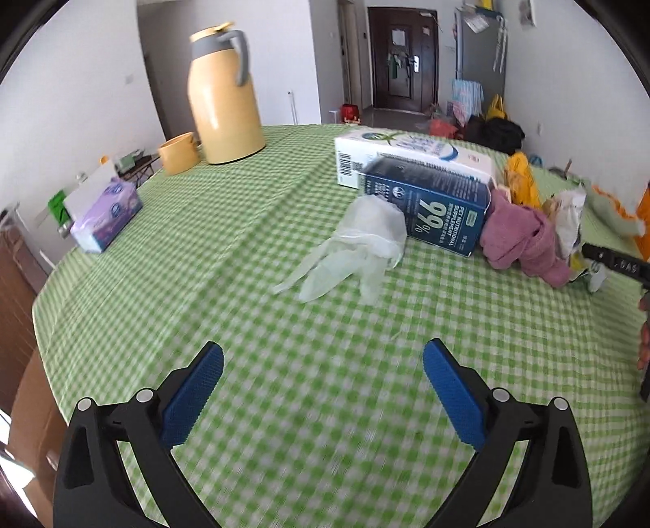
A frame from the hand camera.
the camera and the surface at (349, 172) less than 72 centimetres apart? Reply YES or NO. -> YES
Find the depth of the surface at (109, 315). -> Approximately 21.6 centimetres
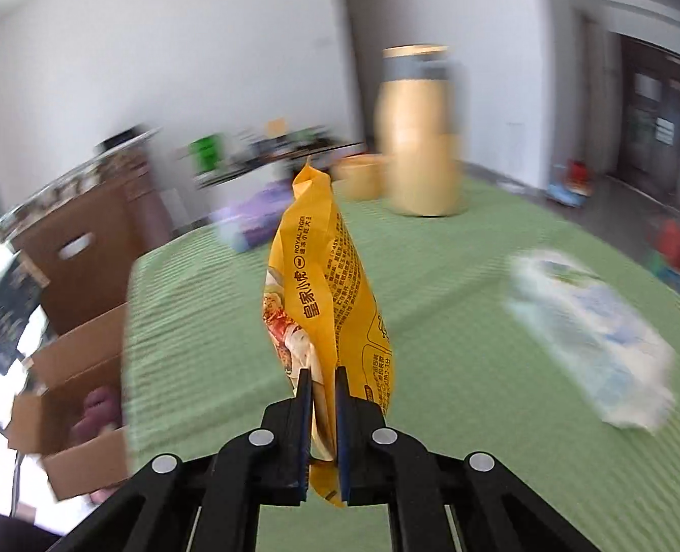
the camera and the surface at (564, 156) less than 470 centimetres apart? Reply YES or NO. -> YES
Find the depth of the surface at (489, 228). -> Approximately 50.0 centimetres
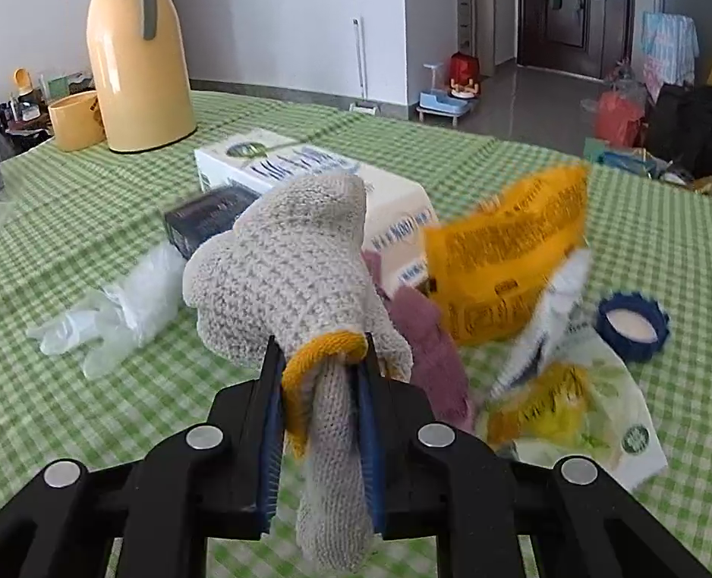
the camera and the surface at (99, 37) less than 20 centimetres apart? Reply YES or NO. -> NO
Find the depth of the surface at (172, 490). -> Approximately 6.4 centimetres
